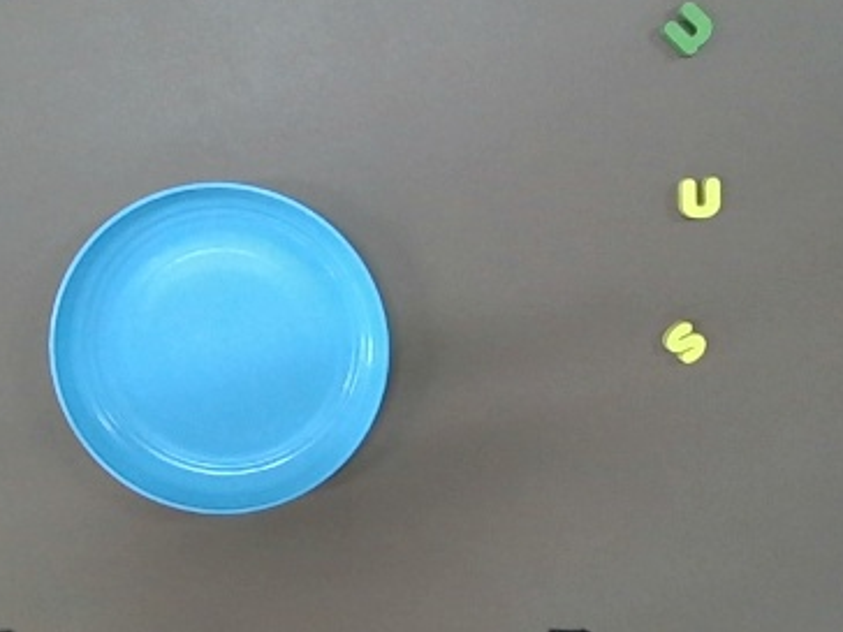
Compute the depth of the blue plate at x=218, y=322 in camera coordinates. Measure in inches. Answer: 21.2 inches.
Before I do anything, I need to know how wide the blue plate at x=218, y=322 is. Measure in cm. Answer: 19.7 centimeters.
